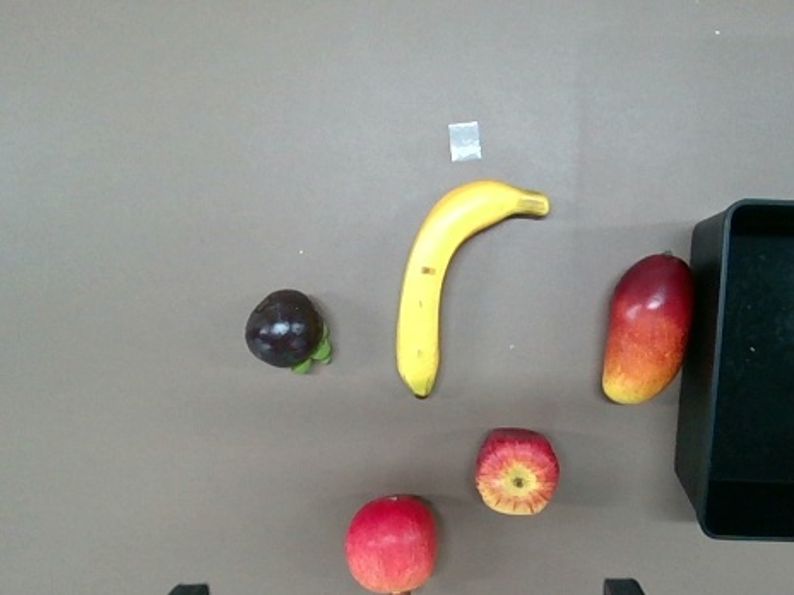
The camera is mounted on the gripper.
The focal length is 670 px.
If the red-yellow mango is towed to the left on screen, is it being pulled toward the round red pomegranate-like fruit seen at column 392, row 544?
yes
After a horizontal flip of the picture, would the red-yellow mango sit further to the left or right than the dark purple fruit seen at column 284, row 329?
left
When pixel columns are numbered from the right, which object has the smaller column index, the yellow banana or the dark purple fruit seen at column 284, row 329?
the yellow banana
